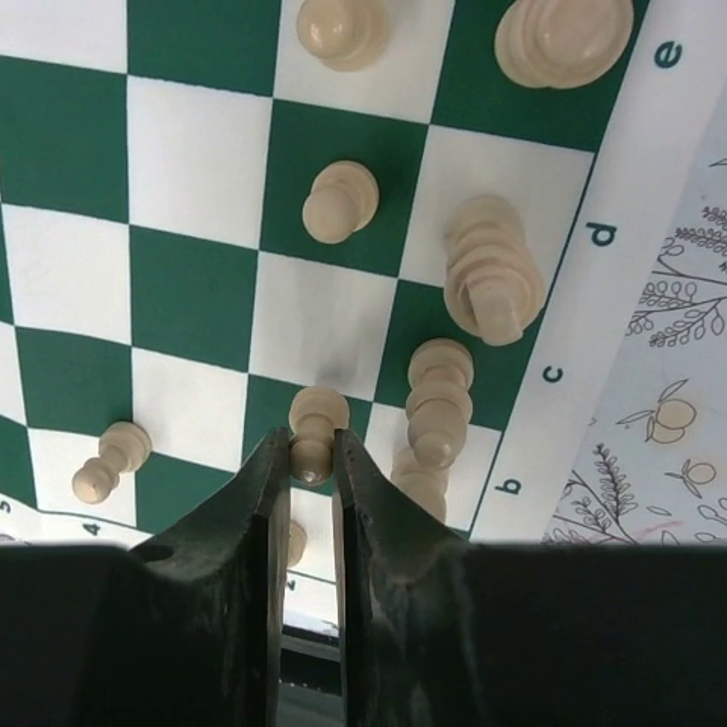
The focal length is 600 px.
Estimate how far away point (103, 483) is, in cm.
17.3
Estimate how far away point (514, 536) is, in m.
0.180
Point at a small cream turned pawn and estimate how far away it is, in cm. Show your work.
Position in the image: (124, 443)
Edge pixels: (76, 496), (141, 430)
Size in the image = sqrt((141 - 76)**2 + (496 - 430)**2) = 93 px
Actual size ~ 2.8 cm
Distance = focal length * actual size / size in the image = 600 * 2.8 / 93 = 18.1 cm
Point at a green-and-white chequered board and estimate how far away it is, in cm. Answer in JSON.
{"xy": [68, 246], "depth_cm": 16.7}
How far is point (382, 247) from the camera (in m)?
0.149
